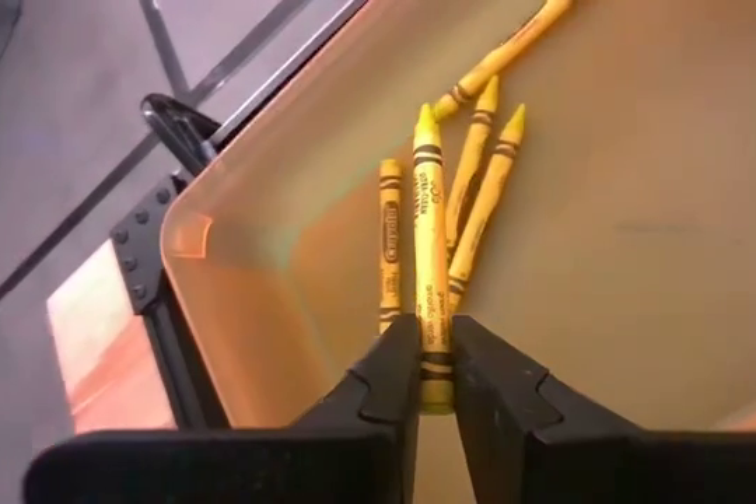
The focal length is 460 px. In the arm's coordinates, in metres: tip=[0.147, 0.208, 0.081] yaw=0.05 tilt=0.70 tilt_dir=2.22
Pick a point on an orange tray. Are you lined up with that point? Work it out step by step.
Orange tray: pixel (671, 210)
Spot straight below the gripper: (508, 341)
Offset right in the image ≈ 0.062 m
Offset up in the image ≈ 0.046 m
Image right, in the arm's axes = (cos(yaw), sin(yaw)) = (cos(0.05), sin(0.05)) = (0.999, 0.050)
Image up, in the arm's axes = (-sin(yaw), cos(yaw)) = (-0.050, 0.999)
Move = offset right × image right + offset up × image up = 0.062 × (0.999, 0.050) + 0.046 × (-0.050, 0.999) = (0.060, 0.049) m
New position = tip + move = (0.147, 0.208) + (0.060, 0.049) = (0.207, 0.257) m
Length of the move = √(0.060² + 0.049²) = 0.077 m
Lined up (within 0.02 m)? 0.077 ≥ 0.02, so no
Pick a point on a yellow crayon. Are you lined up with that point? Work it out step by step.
Yellow crayon: pixel (427, 252)
Spot straight below the gripper: (508, 341)
Offset right in the image ≈ 0.000 m
Offset up in the image ≈ 0.020 m
Image right, in the arm's axes = (cos(yaw), sin(yaw)) = (cos(0.05), sin(0.05)) = (0.999, 0.050)
Image up, in the arm's axes = (-sin(yaw), cos(yaw)) = (-0.050, 0.999)
Move = offset right × image right + offset up × image up = 0.000 × (0.999, 0.050) + 0.020 × (-0.050, 0.999) = (-0.001, 0.020) m
New position = tip + move = (0.147, 0.208) + (-0.001, 0.020) = (0.146, 0.228) m
Length of the move = √((-0.001)² + 0.020²) = 0.02002 m
Lined up (within 0.02 m)? 0.02002 ≥ 0.02, so no
